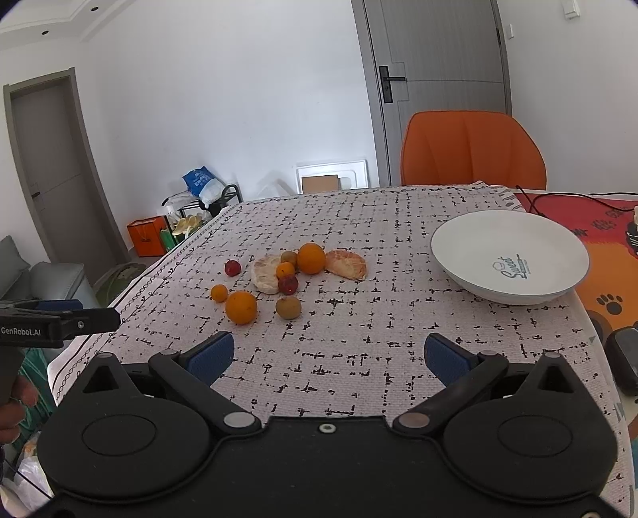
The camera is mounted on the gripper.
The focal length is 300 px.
> Tell me the distance from the camera to the surface at <216, 99>.
(1) 1.74 m (2) 0.89 m
(1)
> Tell me the distance from the camera to the surface at <365, 128>.
(1) 3.39 m (2) 6.83 m (3) 13.75 m (4) 1.68 m
(4)
> Tell me the distance from the camera to the surface at <467, 300>.
(1) 0.50 m (2) 0.30 m (3) 0.18 m
(2)
> Tell me the distance from the camera to the surface at <332, 136>.
(1) 0.90 m (2) 0.47 m (3) 3.38 m (4) 1.75 m
(4)
> Tell me the distance from the camera to the surface at <183, 77>.
(1) 1.15 m (2) 1.66 m (3) 0.79 m (4) 2.42 m
(2)
> Tell me the distance from the camera to the surface at <532, 224>.
(1) 0.52 m (2) 0.35 m (3) 0.78 m (4) 0.23 m
(2)
> What distance separates the surface at <410, 69> from the camera?
(1) 12.22 m (2) 5.96 m (3) 2.91 m (4) 1.42 m
(4)
